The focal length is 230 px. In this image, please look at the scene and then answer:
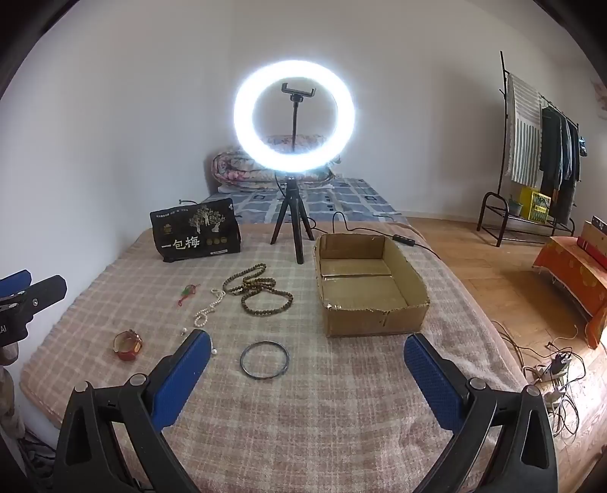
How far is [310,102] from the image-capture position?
1.460 meters

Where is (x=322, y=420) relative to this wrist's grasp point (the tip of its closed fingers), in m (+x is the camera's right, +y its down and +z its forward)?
(0.019, 0.149, 0.102)

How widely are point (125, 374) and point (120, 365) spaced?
0.085ft

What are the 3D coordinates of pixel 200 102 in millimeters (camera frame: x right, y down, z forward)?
(-605, -931, 1009)

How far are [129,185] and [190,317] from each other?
599 millimetres

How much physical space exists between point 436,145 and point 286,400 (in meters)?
2.055

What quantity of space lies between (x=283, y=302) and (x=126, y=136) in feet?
2.568

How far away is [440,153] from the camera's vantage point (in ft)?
5.155

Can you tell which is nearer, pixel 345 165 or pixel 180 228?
pixel 180 228

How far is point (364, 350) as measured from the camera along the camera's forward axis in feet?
1.070

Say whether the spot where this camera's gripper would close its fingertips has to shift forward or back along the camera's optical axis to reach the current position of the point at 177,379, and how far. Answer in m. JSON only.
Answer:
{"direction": "back", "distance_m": 0.059}

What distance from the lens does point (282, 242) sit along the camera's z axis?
657mm

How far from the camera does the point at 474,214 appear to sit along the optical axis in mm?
1795

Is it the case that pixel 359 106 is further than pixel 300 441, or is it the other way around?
pixel 359 106

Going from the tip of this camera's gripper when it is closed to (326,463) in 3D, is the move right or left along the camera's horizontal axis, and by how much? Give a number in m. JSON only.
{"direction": "right", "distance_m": 0.022}

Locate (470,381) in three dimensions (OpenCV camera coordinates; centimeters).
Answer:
(6.0, 4.3, 6.1)

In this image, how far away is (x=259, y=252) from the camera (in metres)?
0.606

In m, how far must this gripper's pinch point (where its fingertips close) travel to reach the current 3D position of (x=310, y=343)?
0.229

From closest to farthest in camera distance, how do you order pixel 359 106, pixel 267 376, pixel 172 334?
pixel 267 376 → pixel 172 334 → pixel 359 106

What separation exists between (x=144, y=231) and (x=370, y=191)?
3.964 feet

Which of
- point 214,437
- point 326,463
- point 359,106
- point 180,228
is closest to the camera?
point 326,463

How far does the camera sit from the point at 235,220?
1.873ft

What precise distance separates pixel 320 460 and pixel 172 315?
0.356m

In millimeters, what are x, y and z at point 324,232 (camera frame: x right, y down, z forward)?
(58, -94, 704)

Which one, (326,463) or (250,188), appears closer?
(326,463)

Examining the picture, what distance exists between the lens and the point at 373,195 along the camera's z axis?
4.042 feet

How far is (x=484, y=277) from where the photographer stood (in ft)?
3.433
